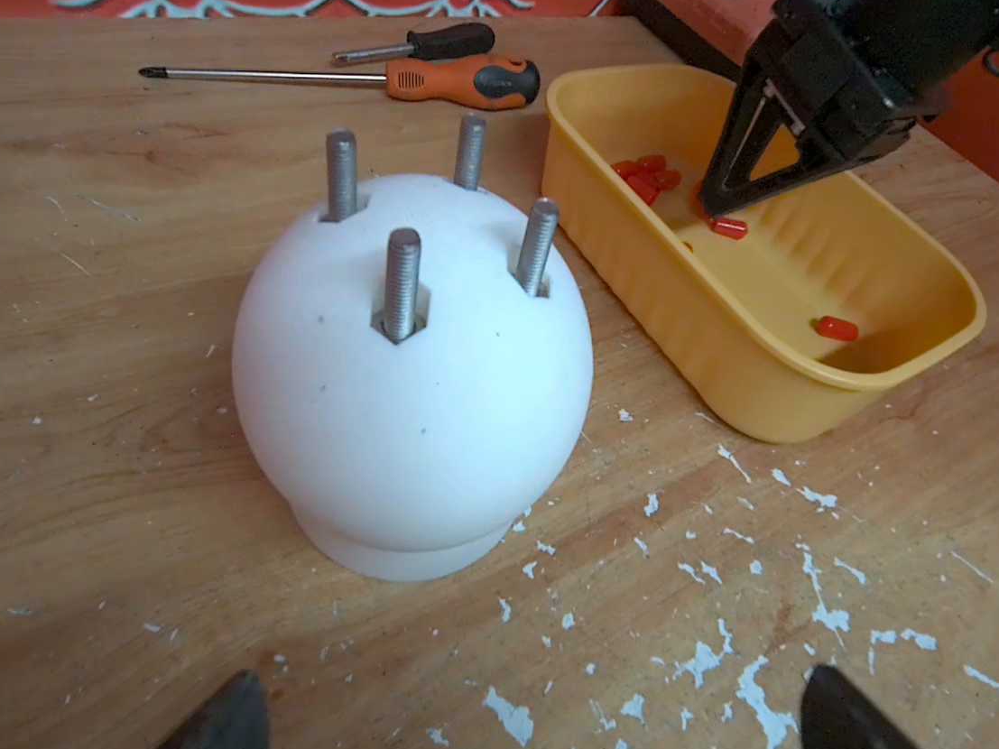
[request] remaining TCP advance to the yellow tray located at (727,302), in metres?
[reply] 0.185 meters
[request] Should the end effector go left or right so it's aligned with the yellow tray?
[reply] right
